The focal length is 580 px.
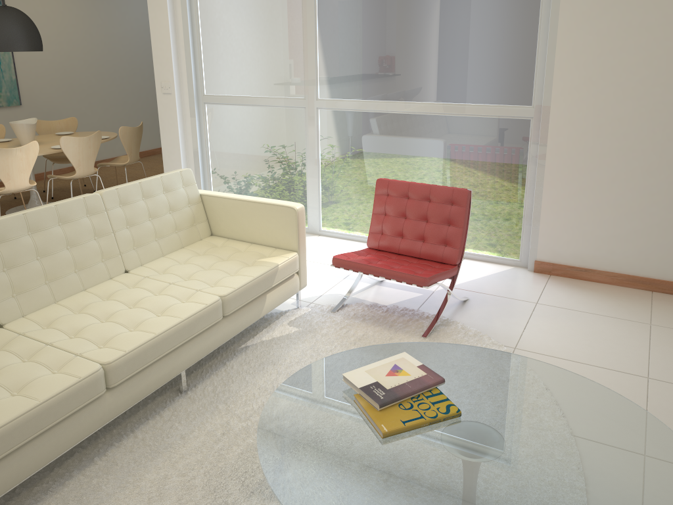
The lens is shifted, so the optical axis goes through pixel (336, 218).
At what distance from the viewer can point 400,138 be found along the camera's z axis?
4.90 metres

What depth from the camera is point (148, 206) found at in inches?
145

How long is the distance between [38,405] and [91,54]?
7383 mm

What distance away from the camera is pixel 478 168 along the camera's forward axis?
464 cm

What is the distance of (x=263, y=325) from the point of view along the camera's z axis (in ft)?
12.3

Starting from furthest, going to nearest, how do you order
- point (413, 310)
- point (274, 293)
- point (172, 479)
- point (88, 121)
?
point (88, 121) → point (413, 310) → point (274, 293) → point (172, 479)

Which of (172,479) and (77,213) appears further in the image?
(77,213)

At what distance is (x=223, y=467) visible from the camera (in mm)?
2470

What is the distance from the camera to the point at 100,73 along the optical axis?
340 inches

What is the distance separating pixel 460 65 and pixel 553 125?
85 centimetres

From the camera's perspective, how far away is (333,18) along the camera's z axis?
4906 millimetres

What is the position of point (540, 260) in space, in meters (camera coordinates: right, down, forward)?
(1.59, 0.33, 4.53)

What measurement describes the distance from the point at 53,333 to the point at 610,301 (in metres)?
3.49

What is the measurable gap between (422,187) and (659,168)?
5.34 feet

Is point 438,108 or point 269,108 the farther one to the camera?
point 269,108

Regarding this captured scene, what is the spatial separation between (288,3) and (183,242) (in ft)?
7.99

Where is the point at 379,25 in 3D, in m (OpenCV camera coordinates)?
(0.35, -1.57, 4.73)

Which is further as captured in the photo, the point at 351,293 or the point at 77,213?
the point at 351,293

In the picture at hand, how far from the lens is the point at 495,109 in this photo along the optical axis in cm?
445

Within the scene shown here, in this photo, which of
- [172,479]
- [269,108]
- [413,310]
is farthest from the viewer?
[269,108]

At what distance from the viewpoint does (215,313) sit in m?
3.08

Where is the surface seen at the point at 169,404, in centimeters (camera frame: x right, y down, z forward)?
(-84, 94, 293)

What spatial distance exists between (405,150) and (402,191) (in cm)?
95
